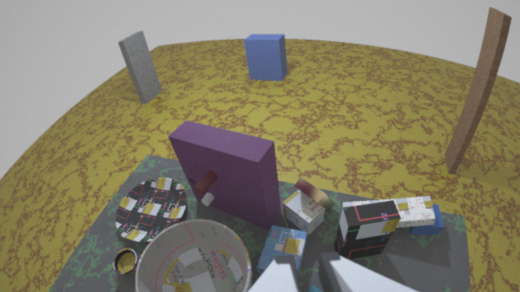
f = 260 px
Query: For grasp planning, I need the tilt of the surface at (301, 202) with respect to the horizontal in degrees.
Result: 0 deg
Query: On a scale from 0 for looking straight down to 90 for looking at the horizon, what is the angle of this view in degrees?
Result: 50 deg
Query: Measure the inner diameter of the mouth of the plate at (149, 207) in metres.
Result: 0.18 meters
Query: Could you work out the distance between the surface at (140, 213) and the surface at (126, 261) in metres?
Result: 0.12 meters
